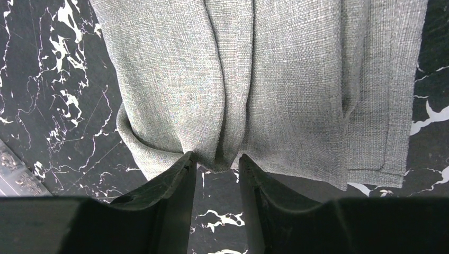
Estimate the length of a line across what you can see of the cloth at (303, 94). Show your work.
True size ≈ 17.1 cm
Edges: (121, 94), (412, 94)
Size in pixels = 412 - 121 = 291 px
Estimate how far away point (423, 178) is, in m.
0.13
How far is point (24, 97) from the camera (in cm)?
27.0
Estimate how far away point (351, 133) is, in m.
0.13
